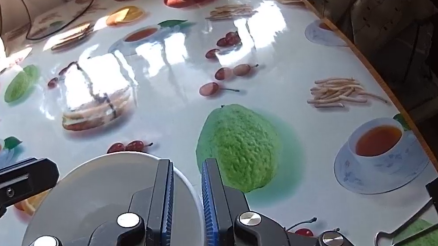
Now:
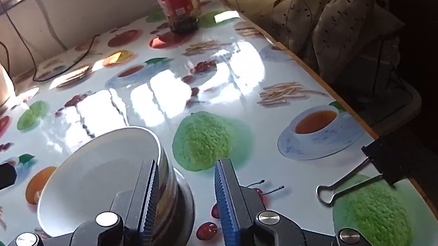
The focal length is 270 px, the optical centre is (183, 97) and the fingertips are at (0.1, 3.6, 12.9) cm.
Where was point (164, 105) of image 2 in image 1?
[183, 86]
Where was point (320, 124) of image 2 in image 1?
[384, 145]
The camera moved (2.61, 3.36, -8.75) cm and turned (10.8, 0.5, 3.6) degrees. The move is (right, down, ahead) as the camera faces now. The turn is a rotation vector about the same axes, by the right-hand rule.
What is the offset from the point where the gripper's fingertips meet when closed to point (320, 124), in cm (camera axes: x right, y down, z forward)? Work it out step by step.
In image 1: (384, 145)
Lens distortion: too large to triangulate
Estimated depth ≈ 25.8 cm
Right of the camera ≈ 14.5 cm
Down from the camera ≈ 2.9 cm
From the fingertips = (right, down, depth) - fingertips = (14.5, 2.9, 25.8) - (0.1, 3.6, 12.9) = (14.4, -0.7, 12.9) cm
If I closed now, would that point be between the fingertips? no
